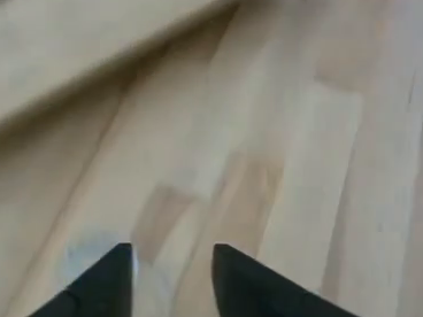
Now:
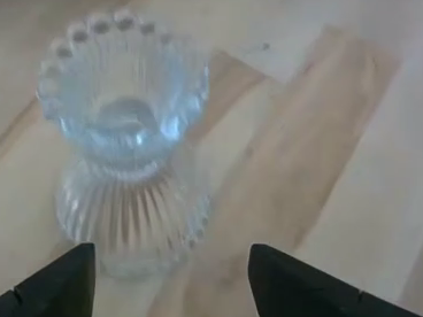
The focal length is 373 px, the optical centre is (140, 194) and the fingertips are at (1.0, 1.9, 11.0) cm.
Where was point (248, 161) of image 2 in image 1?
[192, 261]
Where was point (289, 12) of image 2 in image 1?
[203, 145]
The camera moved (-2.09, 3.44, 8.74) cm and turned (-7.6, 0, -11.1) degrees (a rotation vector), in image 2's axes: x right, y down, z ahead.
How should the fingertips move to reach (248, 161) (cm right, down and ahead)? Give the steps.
Same point in image 1: (192, 261)
Lens distortion: small
Without the rotation = (192, 261) rotated by (7.6, 0, 11.1) degrees = (182, 220)
Parallax in x = 182 − 248 = -66 px
Pixels from centre = 182 − 140 = 42 px
Depth = (focal length × move right − pixels from centre × move ahead) ÷ parallax = (373 × (-2.09) − 42 × 8.74) ÷ (-66) = (-779.57 − 367.08) ÷ (-66) = -1146.65 ÷ (-66) = 17.4 cm
Right of the camera = (x − centre x) × depth ÷ focal length = (248 − 140) × 17.4 ÷ 373 = 5.0 cm
Down from the camera = (y − centre y) × depth ÷ focal length = (161 − 194) × 17.4 ÷ 373 = -1.5 cm
Offset = (right, down, depth) − fingertips = (5.0, -1.5, 17.4) − (1.0, 1.9, 11.0) = (4.0, -3.4, 6.4) cm
Between the fingers? no
